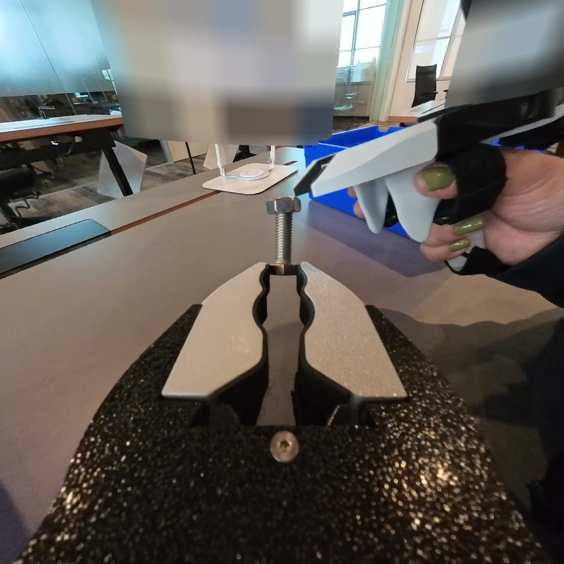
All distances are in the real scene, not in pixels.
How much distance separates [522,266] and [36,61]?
163.83 inches

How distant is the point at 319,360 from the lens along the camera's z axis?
73 mm

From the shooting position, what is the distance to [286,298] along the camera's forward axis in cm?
25.9

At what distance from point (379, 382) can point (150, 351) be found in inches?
2.75

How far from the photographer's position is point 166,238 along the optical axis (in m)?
0.379

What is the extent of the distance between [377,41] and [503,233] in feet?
22.215

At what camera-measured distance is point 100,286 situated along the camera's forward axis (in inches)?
11.44

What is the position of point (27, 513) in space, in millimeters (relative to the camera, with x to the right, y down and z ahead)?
(-144, 130, 134)

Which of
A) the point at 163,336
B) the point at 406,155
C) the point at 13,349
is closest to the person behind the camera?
the point at 163,336

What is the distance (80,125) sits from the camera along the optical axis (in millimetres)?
1214

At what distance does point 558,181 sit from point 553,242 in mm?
39

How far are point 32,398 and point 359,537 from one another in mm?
259

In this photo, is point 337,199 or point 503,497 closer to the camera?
point 503,497

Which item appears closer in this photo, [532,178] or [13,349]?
[532,178]

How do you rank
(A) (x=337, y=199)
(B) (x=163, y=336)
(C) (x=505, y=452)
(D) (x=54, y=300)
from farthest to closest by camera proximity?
(A) (x=337, y=199) → (D) (x=54, y=300) → (C) (x=505, y=452) → (B) (x=163, y=336)

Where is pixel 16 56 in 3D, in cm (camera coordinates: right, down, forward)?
(-259.1, -220.1, 231.3)

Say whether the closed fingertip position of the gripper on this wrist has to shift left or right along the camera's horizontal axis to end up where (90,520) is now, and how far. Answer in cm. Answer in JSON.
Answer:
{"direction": "left", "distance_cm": 3.3}

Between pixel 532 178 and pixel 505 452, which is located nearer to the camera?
pixel 532 178

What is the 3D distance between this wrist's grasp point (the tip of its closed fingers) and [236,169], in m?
0.607

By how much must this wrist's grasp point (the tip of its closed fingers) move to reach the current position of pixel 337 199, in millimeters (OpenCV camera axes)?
(97, -137, 274)

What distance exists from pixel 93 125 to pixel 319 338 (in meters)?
1.773

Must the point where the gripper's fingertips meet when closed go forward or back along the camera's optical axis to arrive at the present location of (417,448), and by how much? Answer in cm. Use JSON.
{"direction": "back", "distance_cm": 9.1}

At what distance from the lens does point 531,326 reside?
8.48 inches

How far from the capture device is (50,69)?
251.4 centimetres

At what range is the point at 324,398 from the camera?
0.070m

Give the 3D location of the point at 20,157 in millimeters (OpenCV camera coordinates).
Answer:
(-1288, -613, 1166)

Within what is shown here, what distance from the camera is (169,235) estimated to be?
0.387 metres
